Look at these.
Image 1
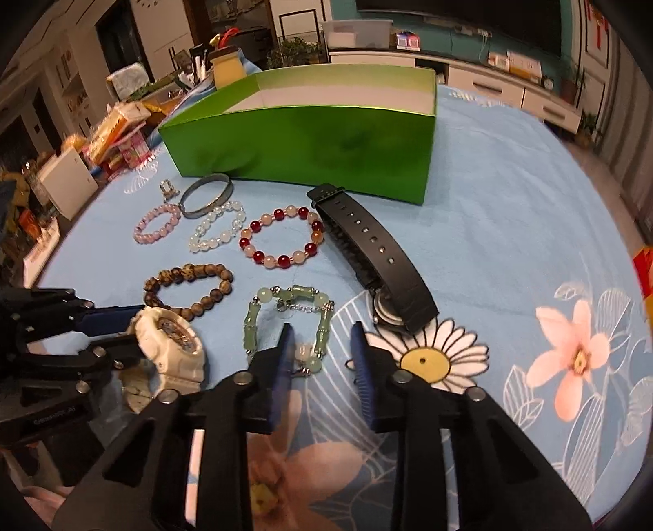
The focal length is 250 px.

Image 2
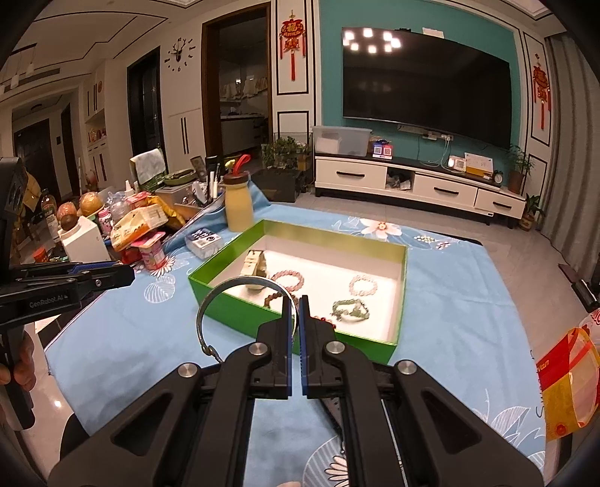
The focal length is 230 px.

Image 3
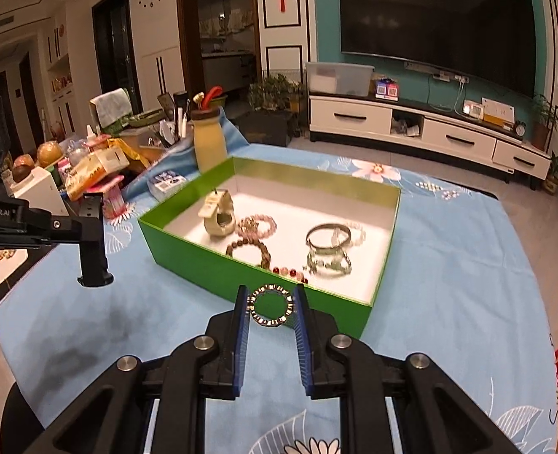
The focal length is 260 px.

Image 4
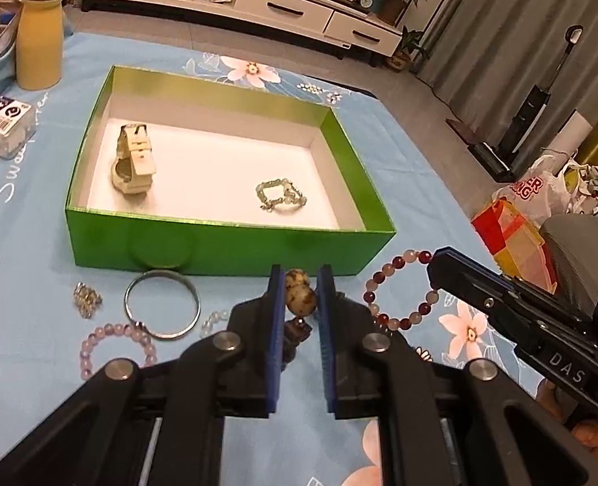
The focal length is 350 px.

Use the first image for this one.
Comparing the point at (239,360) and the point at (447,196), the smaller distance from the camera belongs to the point at (239,360).
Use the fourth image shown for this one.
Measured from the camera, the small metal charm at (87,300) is 22 cm away.
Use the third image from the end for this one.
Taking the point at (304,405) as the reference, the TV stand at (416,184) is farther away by 146 cm.
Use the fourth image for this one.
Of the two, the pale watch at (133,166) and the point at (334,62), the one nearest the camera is the pale watch at (133,166).
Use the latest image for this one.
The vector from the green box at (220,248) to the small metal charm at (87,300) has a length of 11 cm.
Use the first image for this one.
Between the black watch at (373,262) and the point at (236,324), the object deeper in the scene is the point at (236,324).
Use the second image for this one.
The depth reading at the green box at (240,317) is 28 cm.
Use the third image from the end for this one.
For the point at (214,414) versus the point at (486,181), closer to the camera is the point at (214,414).
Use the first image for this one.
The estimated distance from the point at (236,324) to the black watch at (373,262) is 9 cm.
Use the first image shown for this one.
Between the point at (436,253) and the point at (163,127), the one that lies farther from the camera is the point at (163,127).
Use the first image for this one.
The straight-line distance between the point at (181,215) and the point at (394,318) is 21 cm.
